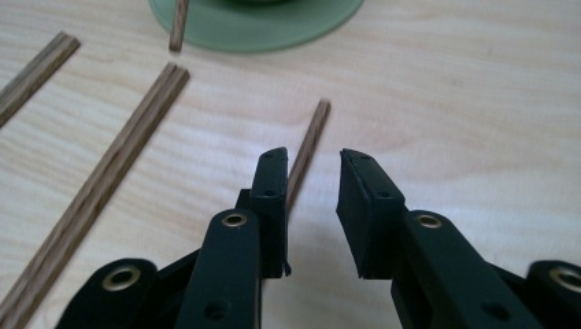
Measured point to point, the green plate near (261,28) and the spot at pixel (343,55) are 2.2 inches apart.
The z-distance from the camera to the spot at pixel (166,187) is 5.7 inches.
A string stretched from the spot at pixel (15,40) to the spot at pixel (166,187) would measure 6.6 inches.
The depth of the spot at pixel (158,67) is 7.2 inches.
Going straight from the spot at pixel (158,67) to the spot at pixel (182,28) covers 1.3 inches.
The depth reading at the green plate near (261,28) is 7.4 inches.
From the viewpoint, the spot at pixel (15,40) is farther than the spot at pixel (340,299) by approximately 3.3 inches.
